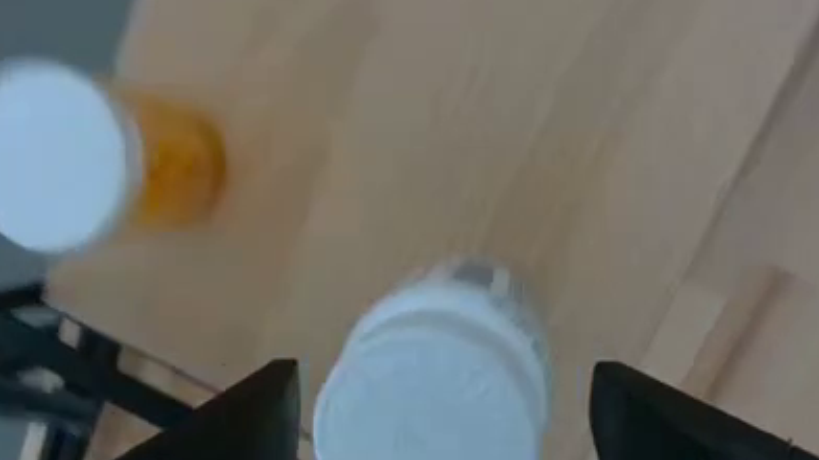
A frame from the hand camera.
The horizontal and vertical correction to target the white cap near (51, 145) is 9.4 centimeters to the left and 3.1 centimeters up.
The approach depth from the fingertips to the white cap near (51, 145) is about 6.8 centimeters.
